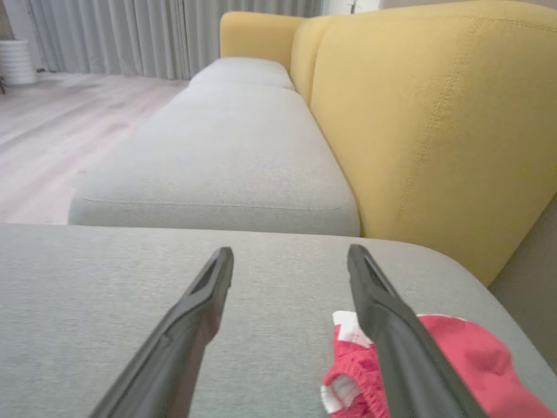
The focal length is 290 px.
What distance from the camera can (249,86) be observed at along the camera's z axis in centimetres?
133.2

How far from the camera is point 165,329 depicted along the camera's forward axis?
0.07 m

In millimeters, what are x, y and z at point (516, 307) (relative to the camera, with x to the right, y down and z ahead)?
(508, 209, 568)

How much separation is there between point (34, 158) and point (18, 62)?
1907 mm

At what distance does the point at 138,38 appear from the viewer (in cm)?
322.6

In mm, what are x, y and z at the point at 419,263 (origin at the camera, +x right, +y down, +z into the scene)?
(191, 74, 377)

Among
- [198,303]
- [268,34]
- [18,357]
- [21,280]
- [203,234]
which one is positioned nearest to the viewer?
[198,303]

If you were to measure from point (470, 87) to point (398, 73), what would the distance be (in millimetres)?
147

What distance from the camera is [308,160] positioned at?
2.169 feet

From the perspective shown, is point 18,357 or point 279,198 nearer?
point 18,357

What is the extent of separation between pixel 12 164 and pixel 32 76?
200.9 cm

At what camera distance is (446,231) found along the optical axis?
51.0 cm

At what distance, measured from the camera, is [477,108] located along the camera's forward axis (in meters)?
0.41

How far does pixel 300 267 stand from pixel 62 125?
2095 millimetres

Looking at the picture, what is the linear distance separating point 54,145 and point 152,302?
5.672 feet

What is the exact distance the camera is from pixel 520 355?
261 millimetres

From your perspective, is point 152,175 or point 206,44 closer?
point 152,175

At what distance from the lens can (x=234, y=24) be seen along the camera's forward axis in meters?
2.42

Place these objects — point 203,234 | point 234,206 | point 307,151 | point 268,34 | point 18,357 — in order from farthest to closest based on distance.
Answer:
point 268,34 > point 307,151 > point 234,206 > point 203,234 > point 18,357

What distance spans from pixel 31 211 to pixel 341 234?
1.13 metres

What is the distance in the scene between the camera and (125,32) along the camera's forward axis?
125.68 inches

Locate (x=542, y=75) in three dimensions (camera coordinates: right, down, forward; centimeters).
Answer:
(36.6, -18.7, 38.4)

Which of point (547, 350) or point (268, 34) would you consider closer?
point (547, 350)
